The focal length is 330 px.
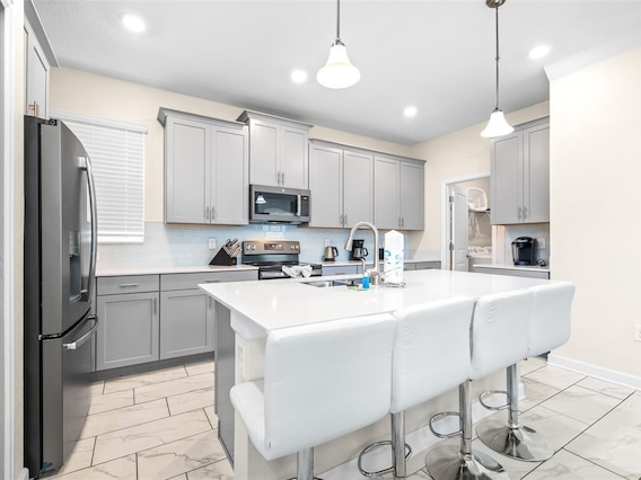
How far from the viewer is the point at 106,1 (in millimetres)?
2314

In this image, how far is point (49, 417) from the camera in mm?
1674

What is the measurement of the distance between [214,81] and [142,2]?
3.62 ft

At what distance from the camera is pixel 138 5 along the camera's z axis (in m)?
2.35

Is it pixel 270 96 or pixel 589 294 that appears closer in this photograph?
pixel 589 294

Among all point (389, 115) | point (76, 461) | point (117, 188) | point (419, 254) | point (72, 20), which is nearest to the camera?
point (76, 461)

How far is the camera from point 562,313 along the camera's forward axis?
5.86 feet

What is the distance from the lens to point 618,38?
2631 mm

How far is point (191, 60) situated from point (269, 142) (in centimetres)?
114

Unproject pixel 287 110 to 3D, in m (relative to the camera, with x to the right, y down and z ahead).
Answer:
(-0.41, -1.62, 4.16)

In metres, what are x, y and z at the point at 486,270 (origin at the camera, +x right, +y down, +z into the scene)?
(1.97, 0.37, 3.88)

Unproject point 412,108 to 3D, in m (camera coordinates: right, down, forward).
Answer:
(1.14, -1.62, 4.07)

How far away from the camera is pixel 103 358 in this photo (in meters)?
2.83

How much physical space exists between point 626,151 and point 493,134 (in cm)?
131

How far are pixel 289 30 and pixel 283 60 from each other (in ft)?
1.35

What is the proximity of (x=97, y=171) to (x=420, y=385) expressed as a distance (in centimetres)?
349

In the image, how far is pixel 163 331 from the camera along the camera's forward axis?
3.07 metres

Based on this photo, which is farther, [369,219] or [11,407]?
[369,219]

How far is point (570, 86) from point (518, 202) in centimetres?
123

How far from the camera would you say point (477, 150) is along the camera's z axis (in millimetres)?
4556

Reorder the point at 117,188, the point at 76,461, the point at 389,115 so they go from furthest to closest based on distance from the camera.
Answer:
the point at 389,115 → the point at 117,188 → the point at 76,461

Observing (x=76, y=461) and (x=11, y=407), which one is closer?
(x=11, y=407)

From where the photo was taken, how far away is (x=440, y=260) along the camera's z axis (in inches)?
201
